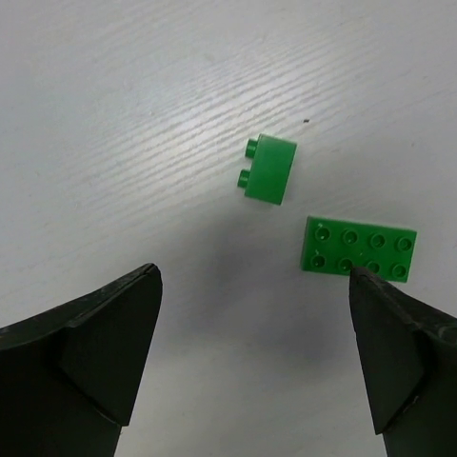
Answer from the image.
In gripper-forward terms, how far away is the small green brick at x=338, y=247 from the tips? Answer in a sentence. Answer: Measured along the approach axis, the fingertips are short of the small green brick at x=338, y=247 by 0.048m.
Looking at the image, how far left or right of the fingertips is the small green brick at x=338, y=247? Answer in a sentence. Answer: In the left-right direction, the small green brick at x=338, y=247 is displaced from the claw by 0.046m to the right.
